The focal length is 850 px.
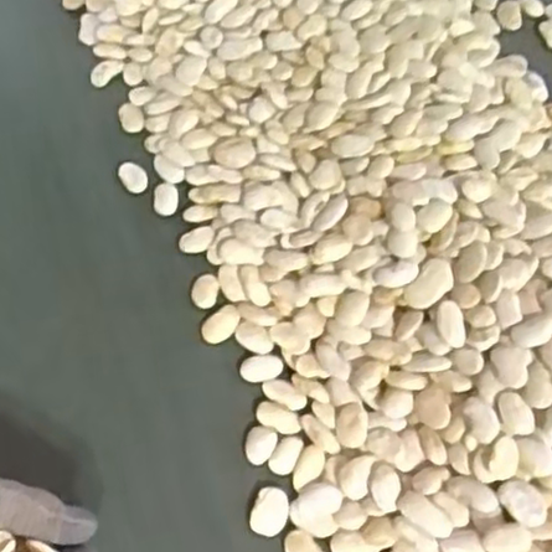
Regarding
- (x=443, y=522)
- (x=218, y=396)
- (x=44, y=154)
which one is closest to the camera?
(x=443, y=522)

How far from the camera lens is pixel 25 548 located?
37.1 centimetres

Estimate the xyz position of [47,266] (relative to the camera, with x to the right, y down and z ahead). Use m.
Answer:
(-0.136, -0.006, 0.502)

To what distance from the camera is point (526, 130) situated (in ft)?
1.780

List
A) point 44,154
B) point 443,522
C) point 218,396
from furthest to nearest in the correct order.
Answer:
point 44,154 > point 218,396 > point 443,522

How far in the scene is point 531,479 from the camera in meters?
0.428

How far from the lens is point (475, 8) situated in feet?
1.976

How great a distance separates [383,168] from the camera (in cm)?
50.8

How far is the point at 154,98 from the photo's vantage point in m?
0.552

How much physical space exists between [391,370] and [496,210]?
11.3cm

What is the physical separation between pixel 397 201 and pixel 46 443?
9.32 inches

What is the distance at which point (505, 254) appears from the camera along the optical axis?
1.585ft

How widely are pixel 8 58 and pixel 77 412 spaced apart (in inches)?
10.38

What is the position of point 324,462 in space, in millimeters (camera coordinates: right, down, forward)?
(25, 98, 450)

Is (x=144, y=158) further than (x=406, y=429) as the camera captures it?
Yes

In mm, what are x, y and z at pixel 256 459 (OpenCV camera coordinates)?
(-11, 97, 450)

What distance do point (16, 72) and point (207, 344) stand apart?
239 mm

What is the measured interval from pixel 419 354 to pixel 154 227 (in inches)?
6.89

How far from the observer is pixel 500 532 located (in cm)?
41.7

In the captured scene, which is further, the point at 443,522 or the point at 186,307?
the point at 186,307

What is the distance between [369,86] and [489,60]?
0.320 ft

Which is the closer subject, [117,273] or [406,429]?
[406,429]

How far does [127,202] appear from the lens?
0.525 m
